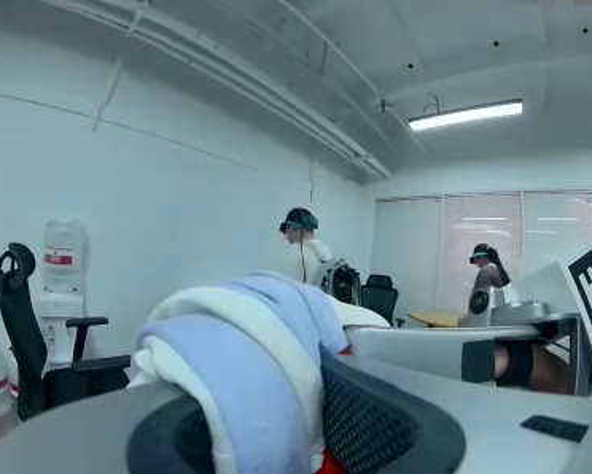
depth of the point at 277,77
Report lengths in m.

2.45 metres

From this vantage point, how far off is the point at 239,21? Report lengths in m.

2.04 metres

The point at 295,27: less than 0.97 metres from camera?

nope

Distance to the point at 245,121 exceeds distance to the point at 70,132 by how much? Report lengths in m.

1.16 metres

